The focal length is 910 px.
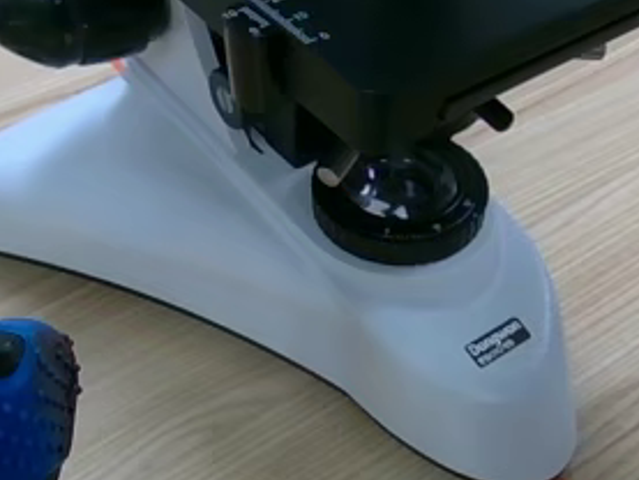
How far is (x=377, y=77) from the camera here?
0.21 metres

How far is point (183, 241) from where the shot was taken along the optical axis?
36.5 cm

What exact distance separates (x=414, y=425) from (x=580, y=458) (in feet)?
0.24

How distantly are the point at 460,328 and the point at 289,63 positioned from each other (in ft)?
0.43

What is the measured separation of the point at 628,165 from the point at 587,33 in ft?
0.85

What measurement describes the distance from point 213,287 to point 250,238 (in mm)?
28

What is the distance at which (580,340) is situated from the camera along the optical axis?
39.0 cm

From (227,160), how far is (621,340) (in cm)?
18.5

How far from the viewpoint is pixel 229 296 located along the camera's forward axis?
362mm

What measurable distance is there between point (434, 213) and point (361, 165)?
1.23 inches

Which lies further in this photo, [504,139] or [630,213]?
[504,139]

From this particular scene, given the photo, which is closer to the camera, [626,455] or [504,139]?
[626,455]

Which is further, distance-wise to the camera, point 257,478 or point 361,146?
point 257,478

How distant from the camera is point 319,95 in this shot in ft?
0.73

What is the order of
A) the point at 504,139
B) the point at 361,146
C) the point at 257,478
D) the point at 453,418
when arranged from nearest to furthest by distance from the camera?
the point at 361,146, the point at 453,418, the point at 257,478, the point at 504,139

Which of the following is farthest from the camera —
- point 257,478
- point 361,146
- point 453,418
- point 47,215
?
point 47,215

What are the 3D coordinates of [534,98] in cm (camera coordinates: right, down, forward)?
(12.0, -7.8, 51.8)

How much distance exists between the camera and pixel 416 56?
215 mm

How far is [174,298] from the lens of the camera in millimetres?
384

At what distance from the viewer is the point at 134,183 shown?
381 millimetres

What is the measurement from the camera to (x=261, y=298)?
0.35 metres

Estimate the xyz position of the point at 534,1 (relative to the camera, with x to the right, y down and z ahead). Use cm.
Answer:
(5.3, -5.9, 23.2)

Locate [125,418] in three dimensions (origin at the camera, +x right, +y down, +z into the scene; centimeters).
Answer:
(-7.8, 7.2, 36.4)
